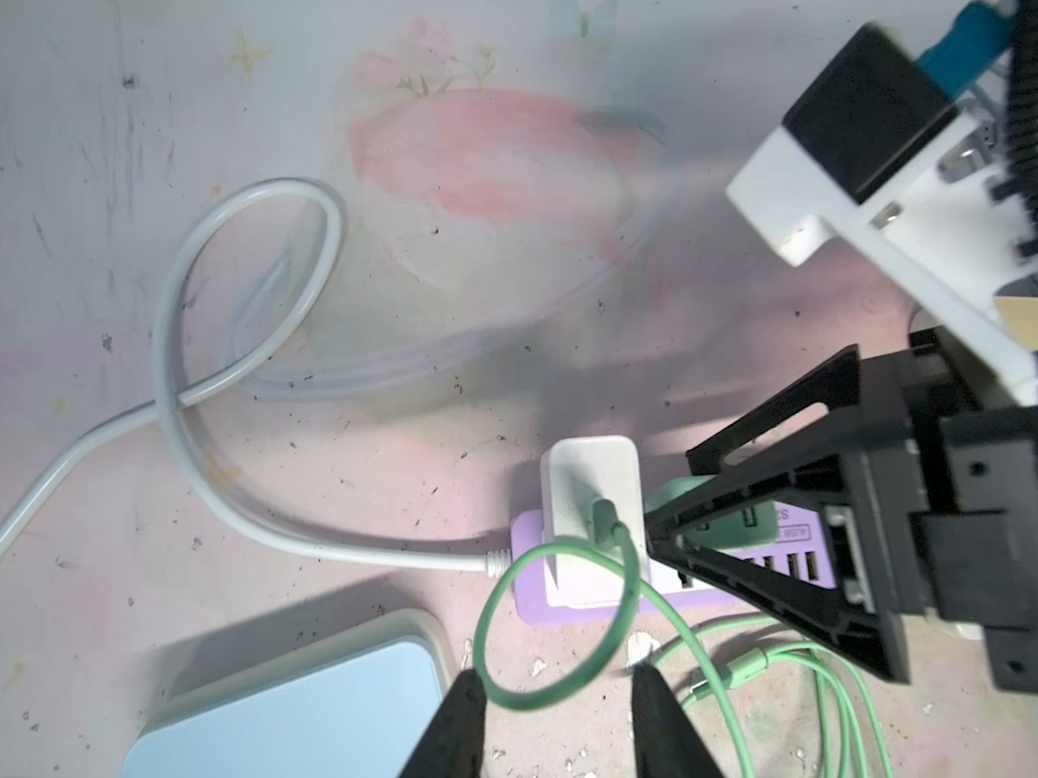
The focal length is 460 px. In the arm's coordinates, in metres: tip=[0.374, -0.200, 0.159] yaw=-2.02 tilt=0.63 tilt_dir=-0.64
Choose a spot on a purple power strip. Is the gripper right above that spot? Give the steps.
Purple power strip: at (528, 607)
Where the gripper would land: (524, 571)
Gap right in the picture ~ 0.002 m
Gap up in the picture ~ -0.015 m
Picture right, in the arm's axes = (cos(yaw), sin(yaw)) = (cos(-2.02), sin(-2.02)) = (-0.434, -0.901)
Picture up, in the arm's axes = (-sin(yaw), cos(yaw)) = (0.901, -0.434)
Move = gap right * picture right + gap up * picture up = 0.002 * (-0.434, -0.901) + (-0.015) * (0.901, -0.434) = (-0.014, 0.005) m
Target = tip + move = (0.374, -0.200) + (-0.014, 0.005) = (0.360, -0.195) m
Length of the move = sqrt((-0.014)**2 + 0.005**2) = 0.015 m
Lined up (within 0.02 m)? 0.015 < 0.02, so yes
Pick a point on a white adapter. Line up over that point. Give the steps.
White adapter: at (594, 484)
Where the gripper would land: (524, 571)
Gap right in the picture ~ 0.022 m
Gap up in the picture ~ 0.036 m
Picture right, in the arm's axes = (cos(yaw), sin(yaw)) = (cos(-2.02), sin(-2.02)) = (-0.434, -0.901)
Picture up, in the arm's axes = (-sin(yaw), cos(yaw)) = (0.901, -0.434)
Move = gap right * picture right + gap up * picture up = 0.022 * (-0.434, -0.901) + 0.036 * (0.901, -0.434) = (0.023, -0.035) m
Target = tip + move = (0.374, -0.200) + (0.023, -0.035) = (0.397, -0.235) m
Length of the move = sqrt(0.023**2 + (-0.035)**2) = 0.042 m
Lined up before moving (within 0.02 m)? 0.042 >= 0.02, so no
